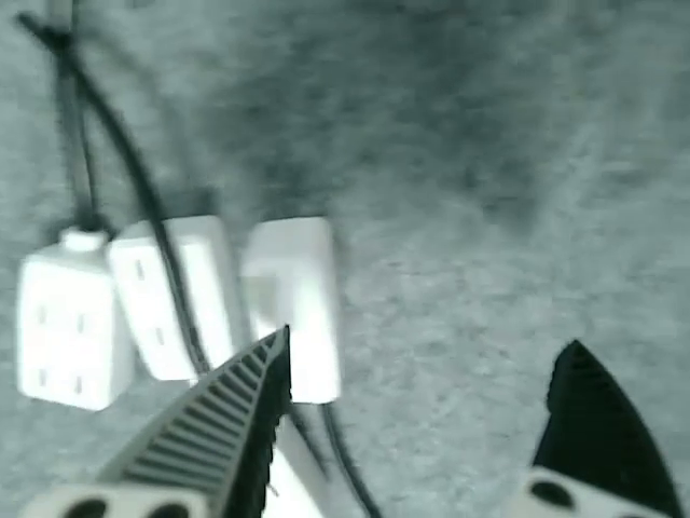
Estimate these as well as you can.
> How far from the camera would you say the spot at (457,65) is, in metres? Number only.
0.134
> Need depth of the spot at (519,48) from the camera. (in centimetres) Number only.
13.2
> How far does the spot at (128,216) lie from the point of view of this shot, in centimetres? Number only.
15.6
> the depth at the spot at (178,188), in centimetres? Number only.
15.1
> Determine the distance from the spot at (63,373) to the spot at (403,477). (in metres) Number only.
0.125
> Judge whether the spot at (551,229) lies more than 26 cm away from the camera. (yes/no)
No
